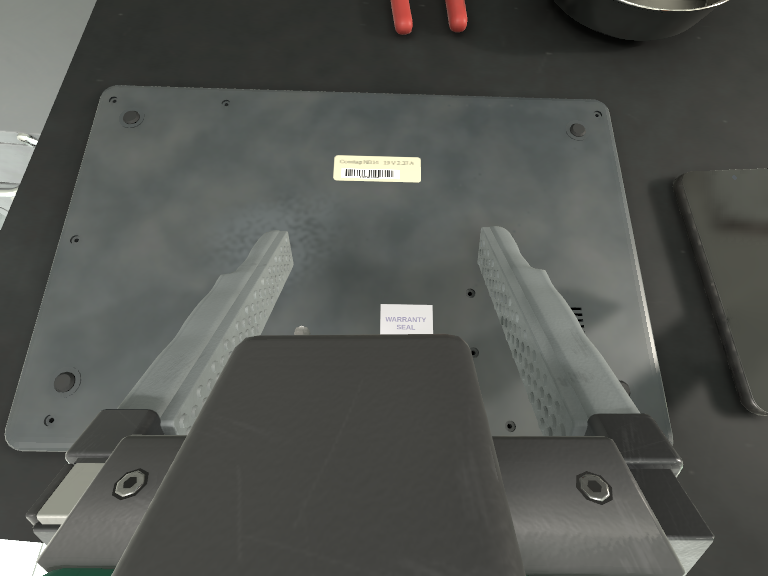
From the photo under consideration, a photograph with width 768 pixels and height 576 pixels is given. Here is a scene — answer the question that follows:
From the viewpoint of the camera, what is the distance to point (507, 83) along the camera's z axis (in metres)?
0.280

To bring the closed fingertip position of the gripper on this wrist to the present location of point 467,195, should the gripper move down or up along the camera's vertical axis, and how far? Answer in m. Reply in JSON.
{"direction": "up", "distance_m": 0.040}

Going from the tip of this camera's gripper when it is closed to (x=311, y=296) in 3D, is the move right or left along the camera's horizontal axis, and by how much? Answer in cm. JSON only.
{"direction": "left", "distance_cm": 4.1}

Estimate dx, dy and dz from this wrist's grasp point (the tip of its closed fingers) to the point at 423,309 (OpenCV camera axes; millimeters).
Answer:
(22, 30, 52)

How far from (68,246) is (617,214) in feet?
1.082

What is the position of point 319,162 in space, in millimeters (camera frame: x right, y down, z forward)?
(-41, -80, 247)

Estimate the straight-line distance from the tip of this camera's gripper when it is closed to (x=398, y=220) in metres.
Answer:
0.072

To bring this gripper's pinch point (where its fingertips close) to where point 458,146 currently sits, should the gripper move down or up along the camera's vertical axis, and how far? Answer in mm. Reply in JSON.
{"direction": "up", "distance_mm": 74}

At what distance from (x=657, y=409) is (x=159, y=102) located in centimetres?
35.3

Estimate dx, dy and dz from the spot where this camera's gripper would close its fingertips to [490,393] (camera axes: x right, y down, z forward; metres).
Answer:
(0.057, 0.074, 0.039)

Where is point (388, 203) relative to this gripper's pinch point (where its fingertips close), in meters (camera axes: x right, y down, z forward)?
(0.003, -0.034, 0.071)

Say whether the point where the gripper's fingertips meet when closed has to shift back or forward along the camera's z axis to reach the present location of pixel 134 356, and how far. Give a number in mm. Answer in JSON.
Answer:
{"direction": "forward", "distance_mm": 40}

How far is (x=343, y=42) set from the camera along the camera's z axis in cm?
28.8

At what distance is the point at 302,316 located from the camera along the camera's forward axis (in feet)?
0.710

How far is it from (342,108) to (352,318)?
0.144 metres

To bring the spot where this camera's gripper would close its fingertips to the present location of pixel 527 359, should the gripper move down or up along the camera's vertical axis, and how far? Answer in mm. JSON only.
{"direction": "down", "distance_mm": 37}

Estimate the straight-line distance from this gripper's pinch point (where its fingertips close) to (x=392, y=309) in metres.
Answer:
0.060

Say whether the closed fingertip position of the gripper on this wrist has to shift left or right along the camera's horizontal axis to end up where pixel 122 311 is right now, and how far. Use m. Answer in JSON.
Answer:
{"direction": "left", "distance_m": 0.145}

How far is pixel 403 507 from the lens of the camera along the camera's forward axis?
3.2cm

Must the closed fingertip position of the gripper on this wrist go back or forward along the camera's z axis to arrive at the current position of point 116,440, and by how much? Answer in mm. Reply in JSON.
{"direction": "back", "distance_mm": 95}
